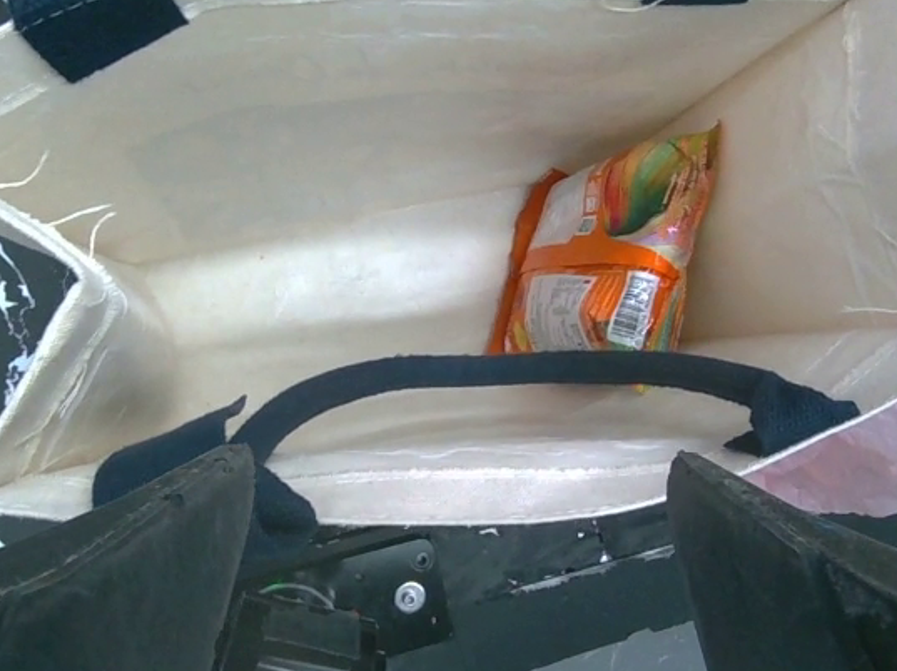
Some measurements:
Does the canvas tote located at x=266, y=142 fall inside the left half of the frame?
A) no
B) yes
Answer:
B)
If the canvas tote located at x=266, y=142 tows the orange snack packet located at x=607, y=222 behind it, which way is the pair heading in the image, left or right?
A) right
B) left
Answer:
B)
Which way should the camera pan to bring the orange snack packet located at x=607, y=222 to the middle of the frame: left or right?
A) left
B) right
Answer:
B)
